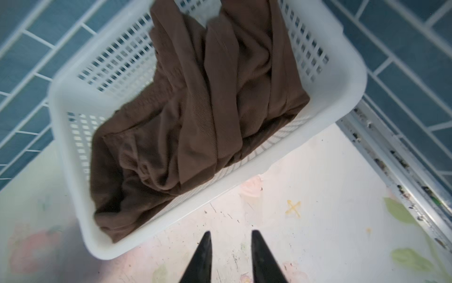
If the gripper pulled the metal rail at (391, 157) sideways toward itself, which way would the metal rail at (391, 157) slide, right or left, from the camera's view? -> Left.
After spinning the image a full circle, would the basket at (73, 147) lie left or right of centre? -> Left.
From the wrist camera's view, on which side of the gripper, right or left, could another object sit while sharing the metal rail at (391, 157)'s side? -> Right.
